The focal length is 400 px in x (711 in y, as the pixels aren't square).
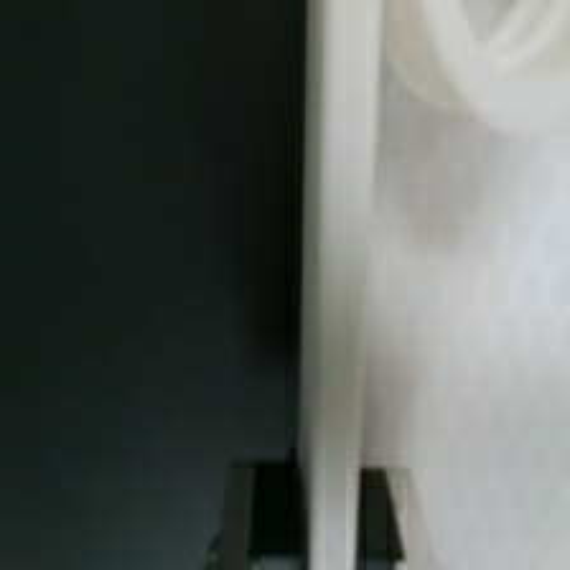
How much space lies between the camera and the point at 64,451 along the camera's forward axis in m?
0.111

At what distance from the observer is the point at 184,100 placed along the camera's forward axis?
9.5 centimetres

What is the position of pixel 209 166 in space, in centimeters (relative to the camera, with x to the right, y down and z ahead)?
(-1.9, -1.6, 9.8)

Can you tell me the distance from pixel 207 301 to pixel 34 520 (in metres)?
0.063

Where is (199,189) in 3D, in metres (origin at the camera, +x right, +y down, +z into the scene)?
(-0.022, -0.013, 0.099)

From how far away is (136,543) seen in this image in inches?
4.58

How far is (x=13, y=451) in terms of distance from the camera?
4.35 inches

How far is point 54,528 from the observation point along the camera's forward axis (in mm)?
115

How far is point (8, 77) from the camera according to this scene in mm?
93

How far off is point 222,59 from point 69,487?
0.079m

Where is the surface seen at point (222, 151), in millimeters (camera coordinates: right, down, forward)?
(-16, -18, 98)

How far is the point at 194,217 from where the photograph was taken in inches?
3.95

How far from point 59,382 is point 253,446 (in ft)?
0.172

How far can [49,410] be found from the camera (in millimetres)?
109

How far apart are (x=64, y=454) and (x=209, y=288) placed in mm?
49

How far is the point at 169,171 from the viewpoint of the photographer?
98 millimetres
